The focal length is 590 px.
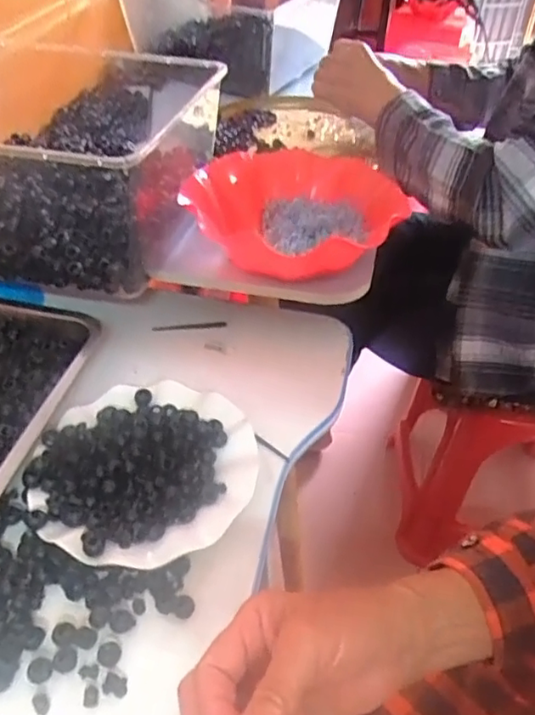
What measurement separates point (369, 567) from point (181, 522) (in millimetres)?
852

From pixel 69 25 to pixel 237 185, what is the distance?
1.970 feet

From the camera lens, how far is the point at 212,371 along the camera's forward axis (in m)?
0.612

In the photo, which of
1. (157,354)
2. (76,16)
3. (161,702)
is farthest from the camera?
(76,16)

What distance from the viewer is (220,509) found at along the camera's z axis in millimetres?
473

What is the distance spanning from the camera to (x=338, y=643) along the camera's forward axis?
0.941 feet

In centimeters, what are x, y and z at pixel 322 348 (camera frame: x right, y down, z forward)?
(6.0, -1.0, 64.0)

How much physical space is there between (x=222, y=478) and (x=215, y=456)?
2.7 cm

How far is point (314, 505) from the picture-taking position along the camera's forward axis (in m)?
1.205

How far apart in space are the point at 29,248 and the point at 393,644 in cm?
45.8

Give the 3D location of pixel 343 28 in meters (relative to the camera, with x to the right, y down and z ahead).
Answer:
(0.258, -1.103, 2.022)

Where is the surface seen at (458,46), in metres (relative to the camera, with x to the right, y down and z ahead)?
(0.732, -1.187, 2.279)

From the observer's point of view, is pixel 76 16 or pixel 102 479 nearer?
pixel 102 479

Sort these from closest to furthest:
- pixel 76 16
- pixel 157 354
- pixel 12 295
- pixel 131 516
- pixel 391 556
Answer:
pixel 131 516 < pixel 157 354 < pixel 12 295 < pixel 76 16 < pixel 391 556

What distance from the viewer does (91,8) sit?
1.009 meters

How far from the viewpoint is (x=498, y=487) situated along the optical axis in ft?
4.316

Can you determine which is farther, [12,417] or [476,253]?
[476,253]

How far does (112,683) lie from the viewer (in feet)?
1.273

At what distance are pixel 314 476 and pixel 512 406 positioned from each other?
1.547 feet

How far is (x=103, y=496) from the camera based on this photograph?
18.56 inches

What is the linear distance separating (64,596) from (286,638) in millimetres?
216

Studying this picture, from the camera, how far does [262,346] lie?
2.084 ft

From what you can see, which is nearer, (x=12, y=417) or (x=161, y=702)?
(x=161, y=702)
